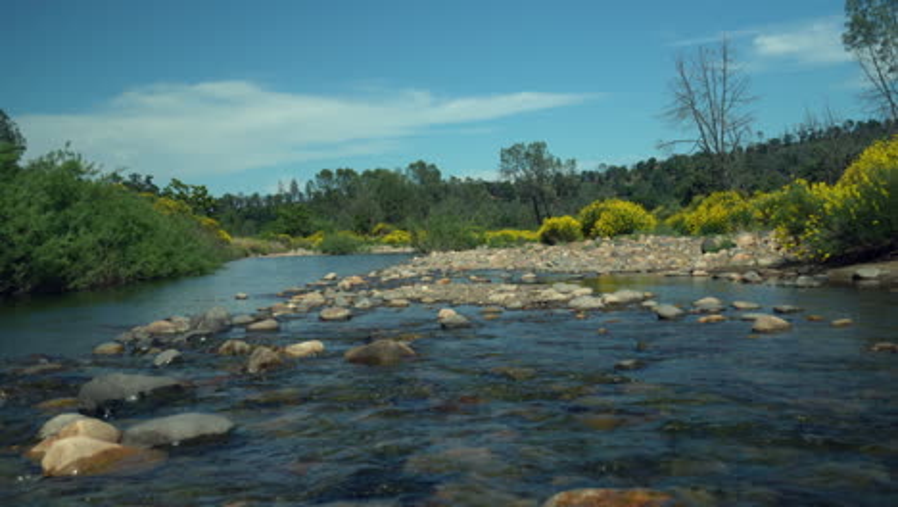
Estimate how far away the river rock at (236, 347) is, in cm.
657.0
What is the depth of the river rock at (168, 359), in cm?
627.1
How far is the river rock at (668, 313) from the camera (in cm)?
732.6
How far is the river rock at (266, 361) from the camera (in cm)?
566.0
